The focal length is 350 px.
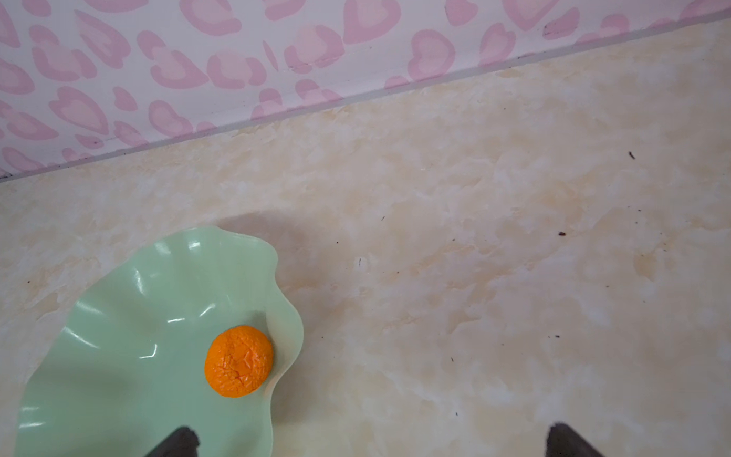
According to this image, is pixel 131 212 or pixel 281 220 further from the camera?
pixel 131 212

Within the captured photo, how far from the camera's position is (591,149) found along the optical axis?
323 mm

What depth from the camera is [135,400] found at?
301 millimetres

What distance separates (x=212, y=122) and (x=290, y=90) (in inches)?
5.24

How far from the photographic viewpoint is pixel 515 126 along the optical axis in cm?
35.9

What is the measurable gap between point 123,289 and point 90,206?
244 mm

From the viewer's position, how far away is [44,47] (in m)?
0.445

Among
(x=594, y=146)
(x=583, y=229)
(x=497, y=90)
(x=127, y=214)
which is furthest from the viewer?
(x=127, y=214)

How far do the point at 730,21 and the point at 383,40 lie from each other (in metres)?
0.348

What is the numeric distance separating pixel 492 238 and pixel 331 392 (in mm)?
178

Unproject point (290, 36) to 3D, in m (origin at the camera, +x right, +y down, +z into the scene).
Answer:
(-0.088, -0.211, 0.426)

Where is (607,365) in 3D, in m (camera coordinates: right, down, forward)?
(0.163, 0.087, 0.233)

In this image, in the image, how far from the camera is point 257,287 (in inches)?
11.60

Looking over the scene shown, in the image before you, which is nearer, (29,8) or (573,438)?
(573,438)

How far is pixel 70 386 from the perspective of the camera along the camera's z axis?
282 mm

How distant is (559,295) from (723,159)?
0.175 meters

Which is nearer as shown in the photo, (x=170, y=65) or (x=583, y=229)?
(x=583, y=229)

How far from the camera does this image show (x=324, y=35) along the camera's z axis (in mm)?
425

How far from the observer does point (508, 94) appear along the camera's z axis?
384 mm

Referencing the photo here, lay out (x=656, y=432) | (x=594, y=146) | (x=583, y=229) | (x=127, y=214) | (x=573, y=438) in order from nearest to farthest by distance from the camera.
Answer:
1. (x=573, y=438)
2. (x=656, y=432)
3. (x=583, y=229)
4. (x=594, y=146)
5. (x=127, y=214)

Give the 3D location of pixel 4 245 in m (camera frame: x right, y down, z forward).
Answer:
(-0.499, 0.023, 0.492)

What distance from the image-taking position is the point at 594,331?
0.246 meters

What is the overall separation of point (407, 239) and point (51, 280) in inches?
17.04
